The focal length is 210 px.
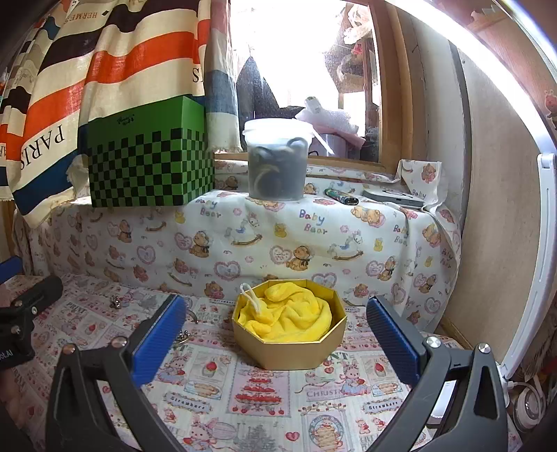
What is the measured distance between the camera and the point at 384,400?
0.441 feet

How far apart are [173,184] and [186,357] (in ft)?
0.638

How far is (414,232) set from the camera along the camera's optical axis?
0.808 feet

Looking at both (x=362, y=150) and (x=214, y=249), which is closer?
(x=214, y=249)

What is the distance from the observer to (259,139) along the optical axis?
24.5 centimetres

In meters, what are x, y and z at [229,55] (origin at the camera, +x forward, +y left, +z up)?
(0.232, 0.071, 0.271)

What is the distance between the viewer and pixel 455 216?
0.255 meters

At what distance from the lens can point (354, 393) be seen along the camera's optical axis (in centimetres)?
14.6

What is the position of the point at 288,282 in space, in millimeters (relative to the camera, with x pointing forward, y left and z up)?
(279, -15, -64)

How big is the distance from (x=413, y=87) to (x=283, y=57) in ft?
1.645

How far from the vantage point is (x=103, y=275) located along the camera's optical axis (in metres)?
0.292

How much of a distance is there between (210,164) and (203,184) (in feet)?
0.143

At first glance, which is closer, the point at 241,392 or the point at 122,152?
the point at 241,392

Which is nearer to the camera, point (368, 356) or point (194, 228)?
point (368, 356)

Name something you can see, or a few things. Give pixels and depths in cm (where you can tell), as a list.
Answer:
- wall (494, 209)
- lidded plastic tub (277, 160): 25.2 cm

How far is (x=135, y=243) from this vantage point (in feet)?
0.898

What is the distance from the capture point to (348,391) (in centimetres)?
14.8

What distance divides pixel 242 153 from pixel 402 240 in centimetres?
30.5
